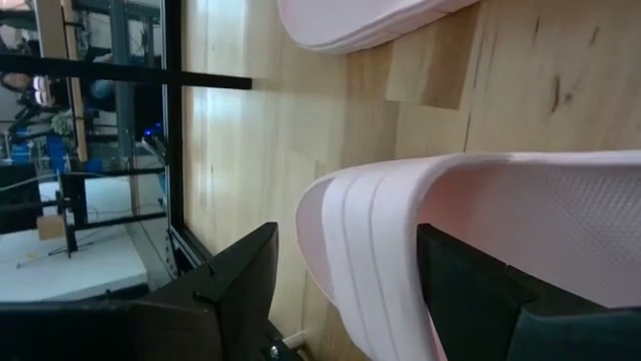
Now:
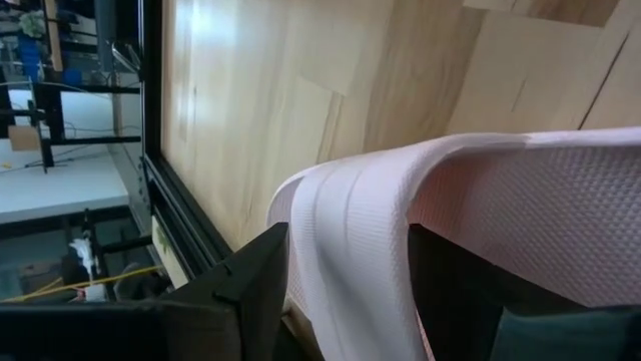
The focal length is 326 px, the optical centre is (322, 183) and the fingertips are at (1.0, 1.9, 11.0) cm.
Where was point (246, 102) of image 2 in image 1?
[253, 173]
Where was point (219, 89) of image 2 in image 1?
[232, 164]
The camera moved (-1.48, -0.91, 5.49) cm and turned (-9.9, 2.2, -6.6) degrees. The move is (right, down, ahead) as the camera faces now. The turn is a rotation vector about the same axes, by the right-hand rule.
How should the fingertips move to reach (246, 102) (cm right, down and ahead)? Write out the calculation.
Match in image 1: (253, 173)
Lens distortion: small
Corrected for the turn = (253, 173) rotated by (9.9, -2.2, 6.6) degrees = (243, 107)
Disparity in y = 107 − 102 = 5 px, too small to triangulate
Depth ≈ 23.8 cm
Right of the camera = (x − centre x) × depth ÷ focal length = (246 − 322) × 23.8 ÷ 326 = -5.5 cm
Down from the camera = (y − centre y) × depth ÷ focal length = (102 − 183) × 23.8 ÷ 326 = -5.9 cm
From the fingertips = (right, down, depth) − fingertips = (-5.5, -5.9, 23.8) − (1.0, 1.9, 11.0) = (-6.5, -7.8, 12.8) cm
Between the fingers? no
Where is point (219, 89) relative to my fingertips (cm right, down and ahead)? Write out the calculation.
Match in image 1: (232, 164)
Lens distortion: small
Corrected for the turn = (232, 164) rotated by (9.9, -2.2, 6.6) degrees = (222, 94)
Disparity in y = 94 − 89 = 5 px, too small to triangulate
Depth ≈ 26.9 cm
Right of the camera = (x − centre x) × depth ÷ focal length = (219 − 322) × 26.9 ÷ 326 = -8.5 cm
Down from the camera = (y − centre y) × depth ÷ focal length = (89 − 183) × 26.9 ÷ 326 = -7.8 cm
From the fingertips = (right, down, depth) − fingertips = (-8.5, -7.8, 26.9) − (1.0, 1.9, 11.0) = (-9.5, -9.7, 15.9) cm
Between the fingers? no
